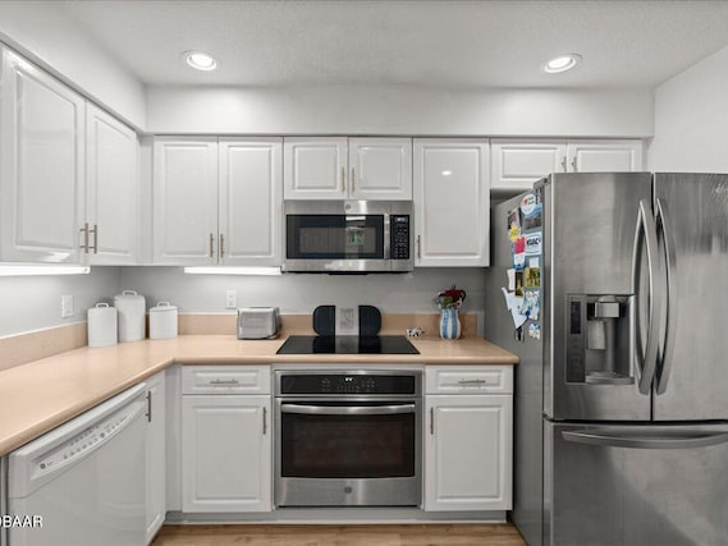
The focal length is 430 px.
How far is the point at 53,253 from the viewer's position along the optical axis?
172 cm

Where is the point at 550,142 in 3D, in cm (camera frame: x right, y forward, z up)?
(112, 264, 78)

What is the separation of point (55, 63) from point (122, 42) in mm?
414

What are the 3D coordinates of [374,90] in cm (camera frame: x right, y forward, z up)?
(6, 253, 107)

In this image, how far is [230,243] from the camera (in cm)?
254

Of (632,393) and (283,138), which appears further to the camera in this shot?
(283,138)

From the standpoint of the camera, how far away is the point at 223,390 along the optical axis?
7.13 ft

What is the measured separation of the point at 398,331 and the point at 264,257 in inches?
39.9

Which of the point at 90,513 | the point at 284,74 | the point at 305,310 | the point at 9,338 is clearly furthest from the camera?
the point at 305,310

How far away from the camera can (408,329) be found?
289cm

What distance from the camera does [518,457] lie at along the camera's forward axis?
222 centimetres

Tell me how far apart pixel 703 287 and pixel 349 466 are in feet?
5.88

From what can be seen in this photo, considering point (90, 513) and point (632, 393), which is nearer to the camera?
point (90, 513)

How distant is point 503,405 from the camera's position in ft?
7.34

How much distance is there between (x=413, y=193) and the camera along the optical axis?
8.48 feet

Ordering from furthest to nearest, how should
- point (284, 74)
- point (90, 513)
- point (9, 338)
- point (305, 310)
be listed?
point (305, 310) > point (284, 74) > point (9, 338) > point (90, 513)

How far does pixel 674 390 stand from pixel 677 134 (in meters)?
1.43

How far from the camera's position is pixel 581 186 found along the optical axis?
6.09 ft

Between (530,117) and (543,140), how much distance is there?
0.53 feet

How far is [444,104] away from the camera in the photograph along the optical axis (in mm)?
2559

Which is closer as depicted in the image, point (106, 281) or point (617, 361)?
point (617, 361)

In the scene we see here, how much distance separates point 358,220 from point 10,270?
5.42 feet

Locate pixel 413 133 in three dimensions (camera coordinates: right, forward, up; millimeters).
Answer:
(288, 2544, 815)
